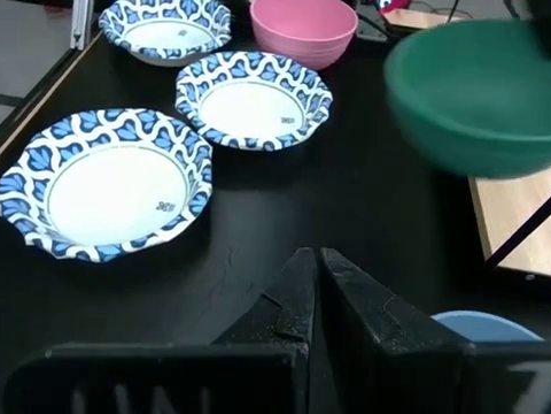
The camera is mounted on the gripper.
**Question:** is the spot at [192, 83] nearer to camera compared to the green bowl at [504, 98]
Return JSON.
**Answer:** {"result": false}

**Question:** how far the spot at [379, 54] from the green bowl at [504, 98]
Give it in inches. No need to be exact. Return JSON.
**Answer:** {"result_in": 14}

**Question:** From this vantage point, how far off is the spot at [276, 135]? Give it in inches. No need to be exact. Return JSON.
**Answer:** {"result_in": 18}

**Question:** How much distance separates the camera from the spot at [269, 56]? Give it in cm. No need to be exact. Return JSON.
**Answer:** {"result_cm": 49}

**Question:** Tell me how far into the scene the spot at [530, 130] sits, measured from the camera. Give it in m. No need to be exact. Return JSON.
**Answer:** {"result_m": 0.27}

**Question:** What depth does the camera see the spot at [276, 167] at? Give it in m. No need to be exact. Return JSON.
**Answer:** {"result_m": 0.43}

